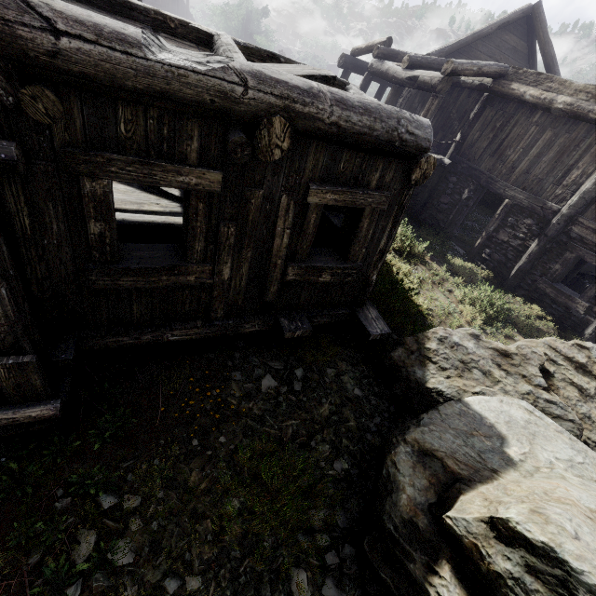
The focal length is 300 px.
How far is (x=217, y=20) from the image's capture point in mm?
46438

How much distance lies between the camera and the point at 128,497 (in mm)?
2893

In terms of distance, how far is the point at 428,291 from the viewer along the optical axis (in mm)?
8109

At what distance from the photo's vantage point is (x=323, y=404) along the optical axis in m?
4.39

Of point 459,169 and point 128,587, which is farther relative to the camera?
point 459,169

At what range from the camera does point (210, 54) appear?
8.94 feet

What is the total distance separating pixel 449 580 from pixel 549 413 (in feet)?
10.3

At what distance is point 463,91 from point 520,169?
162 inches

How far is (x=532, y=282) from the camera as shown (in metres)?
9.21

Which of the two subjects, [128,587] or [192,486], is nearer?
[128,587]

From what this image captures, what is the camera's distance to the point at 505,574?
204 cm

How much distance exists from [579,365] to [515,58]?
57.7 feet

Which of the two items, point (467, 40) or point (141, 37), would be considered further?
point (467, 40)

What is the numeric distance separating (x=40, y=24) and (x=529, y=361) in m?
6.61

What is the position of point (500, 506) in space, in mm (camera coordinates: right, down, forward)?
(1535, 1577, 2258)

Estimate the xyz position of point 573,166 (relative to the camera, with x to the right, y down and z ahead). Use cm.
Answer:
(776, -372, 841)

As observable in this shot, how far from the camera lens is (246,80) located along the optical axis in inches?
106

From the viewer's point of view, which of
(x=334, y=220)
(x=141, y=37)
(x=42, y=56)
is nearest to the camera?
(x=42, y=56)

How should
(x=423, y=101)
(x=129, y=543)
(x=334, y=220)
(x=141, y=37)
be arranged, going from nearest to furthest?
(x=141, y=37) → (x=129, y=543) → (x=334, y=220) → (x=423, y=101)

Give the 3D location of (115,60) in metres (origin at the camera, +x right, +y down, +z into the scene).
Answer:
(-1.38, -1.78, 2.24)

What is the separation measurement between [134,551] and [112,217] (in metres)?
3.07

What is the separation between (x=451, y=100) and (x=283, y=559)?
14871 mm

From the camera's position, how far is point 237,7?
153 ft
